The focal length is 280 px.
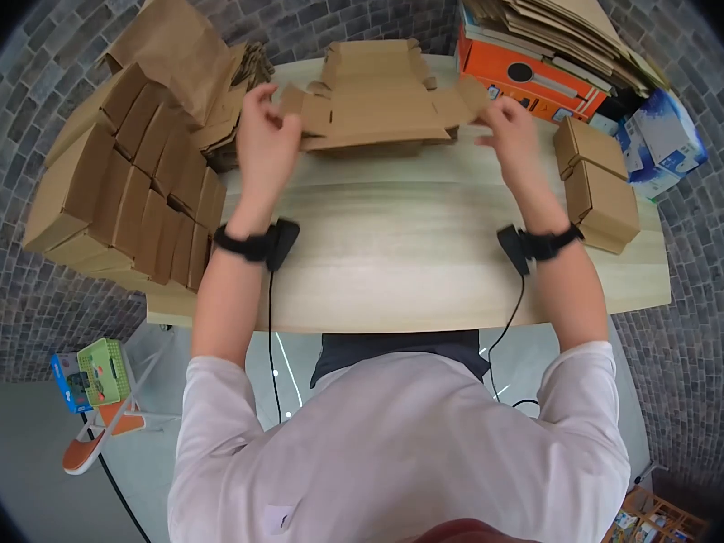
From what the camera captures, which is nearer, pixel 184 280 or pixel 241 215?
pixel 241 215

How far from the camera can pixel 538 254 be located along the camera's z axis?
30.3cm

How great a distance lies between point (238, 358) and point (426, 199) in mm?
364

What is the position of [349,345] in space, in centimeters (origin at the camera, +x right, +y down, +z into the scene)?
(-2.5, 14.4, 52.8)

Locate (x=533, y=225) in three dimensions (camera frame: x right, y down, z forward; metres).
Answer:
(0.205, -0.056, 0.286)

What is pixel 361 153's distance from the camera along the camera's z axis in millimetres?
431

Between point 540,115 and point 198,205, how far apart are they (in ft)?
2.200

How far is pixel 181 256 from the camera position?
33.7cm

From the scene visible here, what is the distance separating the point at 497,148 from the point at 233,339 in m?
0.387

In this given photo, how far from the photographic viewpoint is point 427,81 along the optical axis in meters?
0.364

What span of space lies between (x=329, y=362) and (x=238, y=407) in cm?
29.6

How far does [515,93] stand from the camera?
1.336 ft

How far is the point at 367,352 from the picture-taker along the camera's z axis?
50.3cm

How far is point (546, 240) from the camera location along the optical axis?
0.282 meters

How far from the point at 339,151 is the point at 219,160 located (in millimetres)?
216

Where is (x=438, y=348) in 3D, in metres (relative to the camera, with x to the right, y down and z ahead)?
(0.144, 0.145, 0.498)

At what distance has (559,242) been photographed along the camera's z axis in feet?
0.893

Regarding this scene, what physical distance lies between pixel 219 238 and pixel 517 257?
378 millimetres

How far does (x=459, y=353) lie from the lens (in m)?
0.505

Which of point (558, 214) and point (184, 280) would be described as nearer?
point (558, 214)
